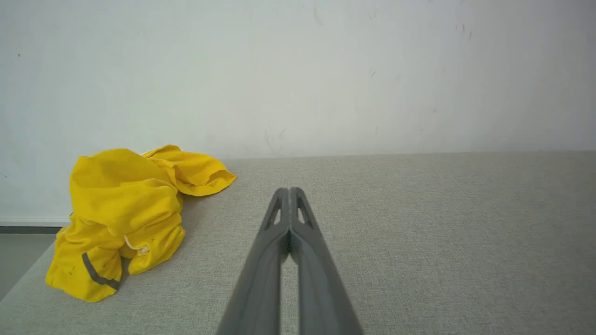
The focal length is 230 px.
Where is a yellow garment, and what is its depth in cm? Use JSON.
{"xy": [127, 184], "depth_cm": 24.4}
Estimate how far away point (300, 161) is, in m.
0.432
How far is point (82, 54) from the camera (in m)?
0.456
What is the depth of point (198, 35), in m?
0.438
